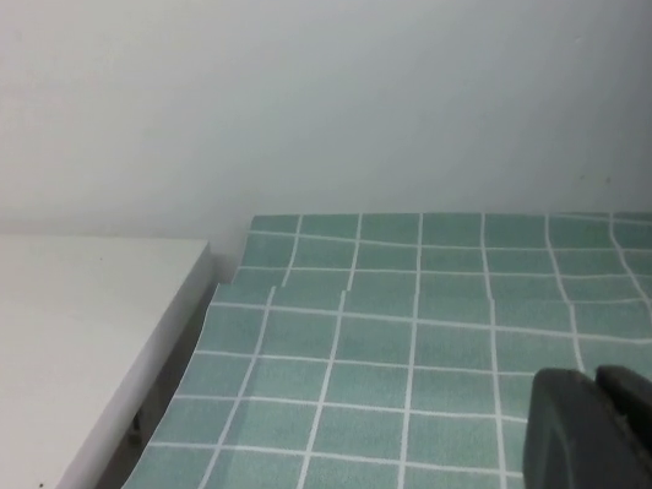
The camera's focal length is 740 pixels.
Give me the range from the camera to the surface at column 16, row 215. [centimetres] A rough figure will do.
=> 67
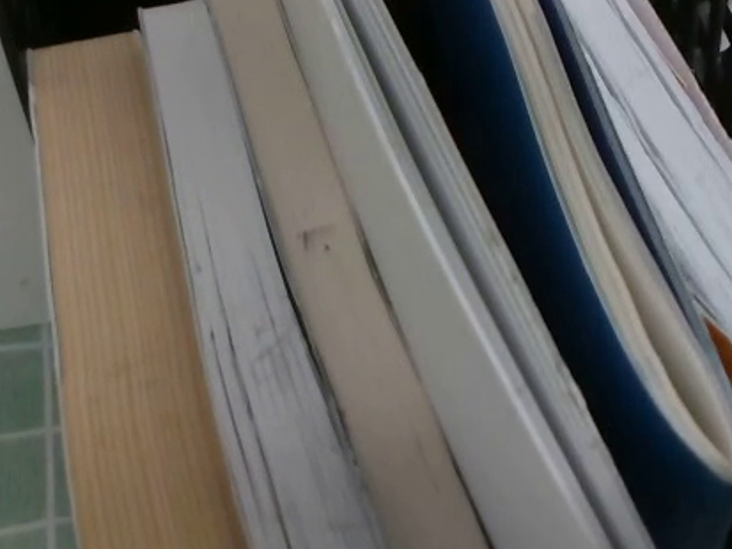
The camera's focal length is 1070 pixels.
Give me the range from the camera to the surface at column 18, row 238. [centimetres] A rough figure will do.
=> 43
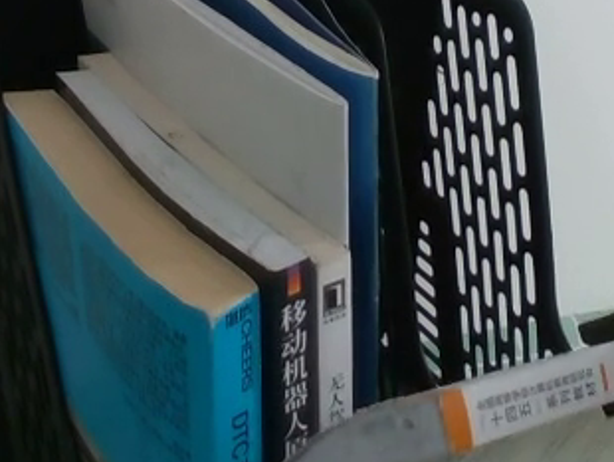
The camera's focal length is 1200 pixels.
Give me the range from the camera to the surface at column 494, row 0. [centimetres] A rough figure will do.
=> 58
